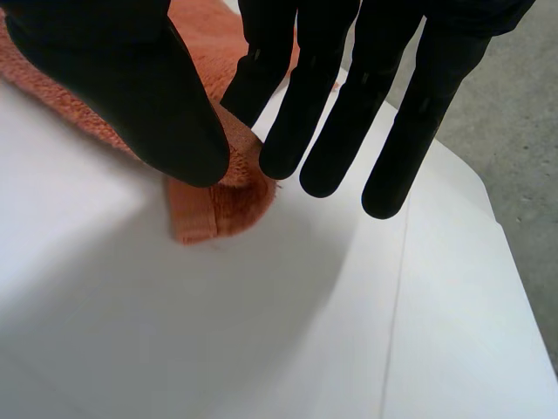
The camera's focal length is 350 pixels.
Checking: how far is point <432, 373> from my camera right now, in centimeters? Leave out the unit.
19.3
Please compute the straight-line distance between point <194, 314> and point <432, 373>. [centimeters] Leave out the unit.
14.4
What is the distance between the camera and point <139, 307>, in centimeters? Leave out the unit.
12.5
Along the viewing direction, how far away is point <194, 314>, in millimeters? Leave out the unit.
136
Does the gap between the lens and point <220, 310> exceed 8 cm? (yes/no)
yes
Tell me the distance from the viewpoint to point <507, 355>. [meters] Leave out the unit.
0.246
